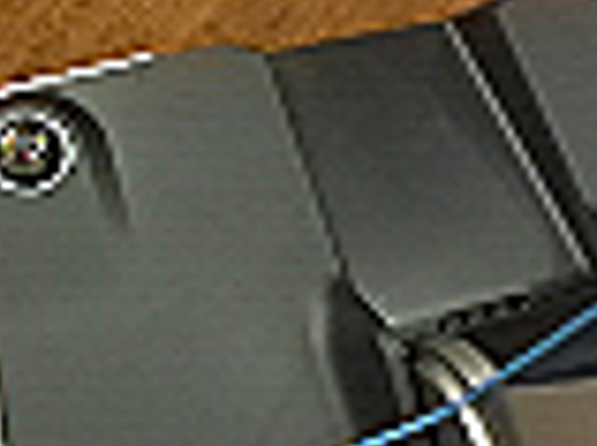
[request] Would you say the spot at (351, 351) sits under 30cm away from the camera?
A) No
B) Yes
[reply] A)
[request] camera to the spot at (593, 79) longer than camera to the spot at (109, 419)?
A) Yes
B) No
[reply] A)
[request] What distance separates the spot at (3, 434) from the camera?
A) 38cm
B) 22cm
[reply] A)
